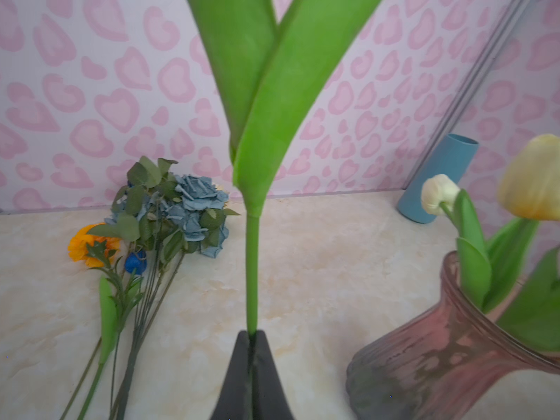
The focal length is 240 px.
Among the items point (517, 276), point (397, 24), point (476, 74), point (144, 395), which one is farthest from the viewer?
point (476, 74)

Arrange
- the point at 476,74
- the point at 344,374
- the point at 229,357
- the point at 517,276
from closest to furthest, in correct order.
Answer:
1. the point at 517,276
2. the point at 229,357
3. the point at 344,374
4. the point at 476,74

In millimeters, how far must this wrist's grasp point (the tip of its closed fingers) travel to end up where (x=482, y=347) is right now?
198

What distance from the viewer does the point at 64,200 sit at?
44.5 centimetres

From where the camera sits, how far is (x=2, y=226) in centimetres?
36.3

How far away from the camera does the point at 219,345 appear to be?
1.058 ft

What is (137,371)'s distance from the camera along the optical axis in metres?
0.27

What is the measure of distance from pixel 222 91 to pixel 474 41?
0.88m

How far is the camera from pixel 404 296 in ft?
1.60

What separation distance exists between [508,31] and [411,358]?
0.82m

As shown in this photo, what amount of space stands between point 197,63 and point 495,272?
1.612 ft

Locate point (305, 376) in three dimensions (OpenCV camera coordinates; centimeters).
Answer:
(3.2, 21.1, 32.5)

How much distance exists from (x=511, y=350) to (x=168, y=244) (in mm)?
389

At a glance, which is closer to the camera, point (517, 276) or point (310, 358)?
point (517, 276)

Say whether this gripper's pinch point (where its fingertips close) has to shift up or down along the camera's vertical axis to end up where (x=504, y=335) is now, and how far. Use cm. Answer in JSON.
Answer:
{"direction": "down", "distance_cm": 2.8}

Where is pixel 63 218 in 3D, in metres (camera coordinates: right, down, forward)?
(-0.427, 0.016, 0.410)

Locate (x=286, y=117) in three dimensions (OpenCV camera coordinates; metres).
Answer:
(0.001, -0.024, 0.066)

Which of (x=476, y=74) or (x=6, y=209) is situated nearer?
(x=6, y=209)

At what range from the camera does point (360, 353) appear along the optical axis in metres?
0.32

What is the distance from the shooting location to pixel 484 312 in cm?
20.6

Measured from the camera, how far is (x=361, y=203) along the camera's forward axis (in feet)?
2.41

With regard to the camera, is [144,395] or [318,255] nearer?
[144,395]

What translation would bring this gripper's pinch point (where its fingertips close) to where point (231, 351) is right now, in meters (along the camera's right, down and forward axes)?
(-0.056, 0.134, 0.229)

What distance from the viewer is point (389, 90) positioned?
25.65 inches

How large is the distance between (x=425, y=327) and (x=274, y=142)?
25.7 cm

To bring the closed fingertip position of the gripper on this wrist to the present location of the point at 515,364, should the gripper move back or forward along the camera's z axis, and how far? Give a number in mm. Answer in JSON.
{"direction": "forward", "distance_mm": 99}

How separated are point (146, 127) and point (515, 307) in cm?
56.6
